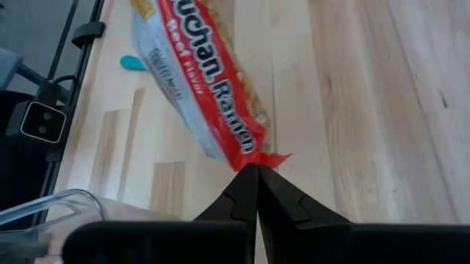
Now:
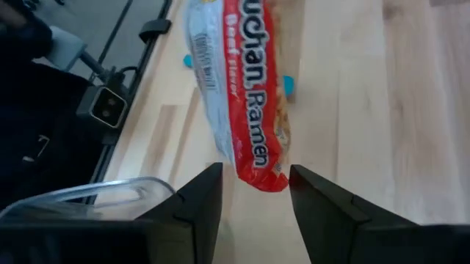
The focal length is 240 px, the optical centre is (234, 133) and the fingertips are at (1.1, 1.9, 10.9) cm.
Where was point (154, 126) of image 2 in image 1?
[99, 135]
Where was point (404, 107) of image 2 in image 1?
[331, 80]
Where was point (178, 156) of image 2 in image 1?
[126, 162]
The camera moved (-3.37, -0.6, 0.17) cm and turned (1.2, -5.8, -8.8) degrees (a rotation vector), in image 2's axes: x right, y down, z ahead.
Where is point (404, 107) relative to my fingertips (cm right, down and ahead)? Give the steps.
Same point in image 1: (331, 80)
Lens distortion: small
With the camera's turn undone = (331, 80) rotated by (-1.2, 5.8, 8.8) degrees = (367, 101)
Shift in x = 367 - 404 = -37 px
Pixels from centre = 367 - 234 = 133 px
Depth = (focal length · move right - pixels from centre · move ahead) / shift = (240 · (-3.37) - 133 · 0.17) / (-37) = (-808.8 - 22.61) / (-37) = -831.41 / (-37) = 22.5 cm
Right of the camera ≈ 16.1 cm
Down from the camera ≈ -2.5 cm
From the fingertips = (right, down, depth) - fingertips = (16.1, -2.5, 22.5) - (1.1, 1.9, 10.9) = (15.0, -4.4, 11.6) cm
Would closing now pinch that exact spot? no
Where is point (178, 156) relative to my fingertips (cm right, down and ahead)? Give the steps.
Same point in image 1: (126, 162)
Lens distortion: small
With the camera's turn undone = (126, 162) rotated by (-1.2, 5.8, 8.8) degrees = (150, 151)
Shift in x = 150 - 178 = -28 px
Pixels from centre = 150 - 234 = -84 px
Depth = (focal length · move right - pixels from centre · move ahead) / shift = (240 · (-3.37) - (-84) · 0.17) / (-28) = (-808.8 - (-14.28)) / (-28) = -794.52 / (-28) = 28.4 cm
Right of the camera = (x - centre x) · depth / focal length = (178 - 234) · 28.4 / 240 = -6.6 cm
Down from the camera = (y - centre y) · depth / focal length = (156 - 133) · 28.4 / 240 = 2.7 cm
From the fingertips = (right, down, depth) - fingertips = (-6.6, 2.7, 28.4) - (1.1, 1.9, 10.9) = (-7.7, 0.8, 17.5) cm
Would closing now pinch that exact spot? no
